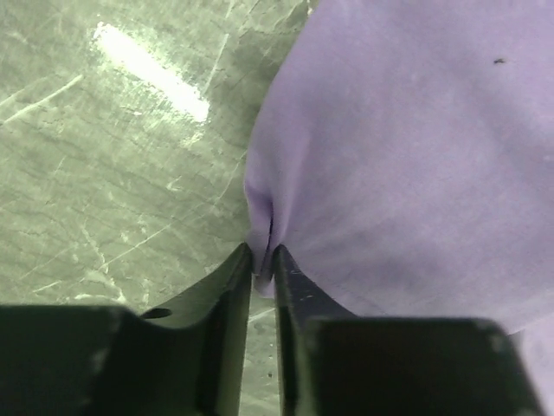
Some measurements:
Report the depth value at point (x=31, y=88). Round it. Depth: 12 centimetres.
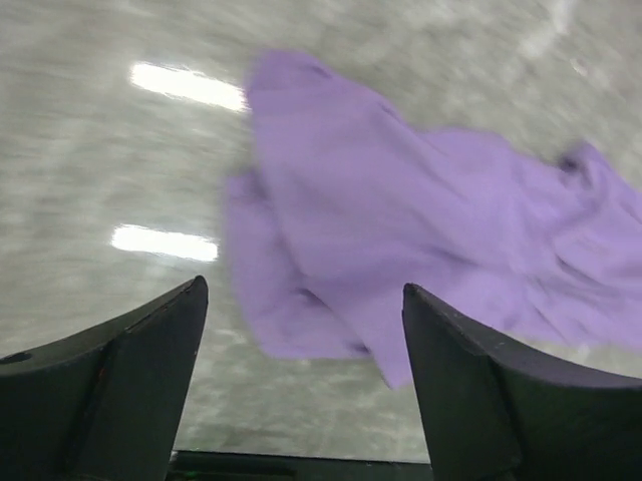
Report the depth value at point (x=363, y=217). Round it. Depth: 34 centimetres.
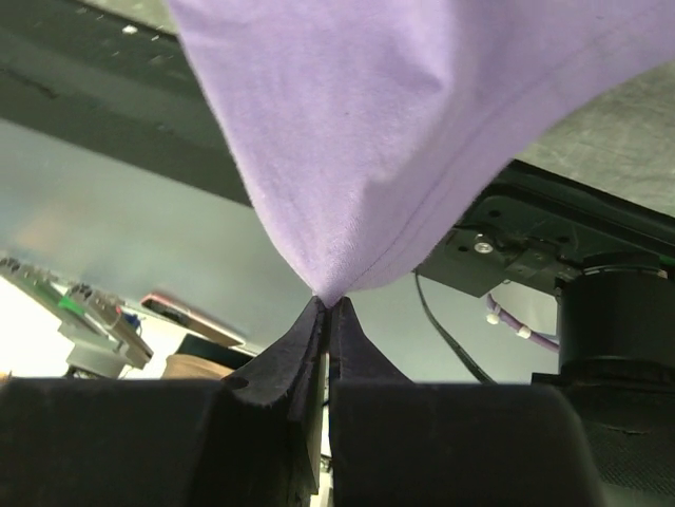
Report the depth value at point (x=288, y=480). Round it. Depth: 6 centimetres.
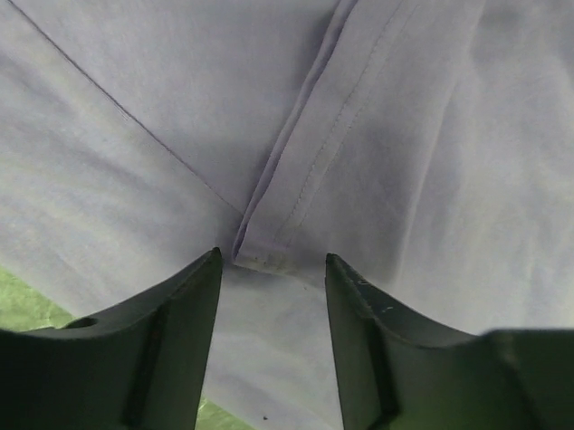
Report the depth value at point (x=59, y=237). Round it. Depth: 15 centimetres.
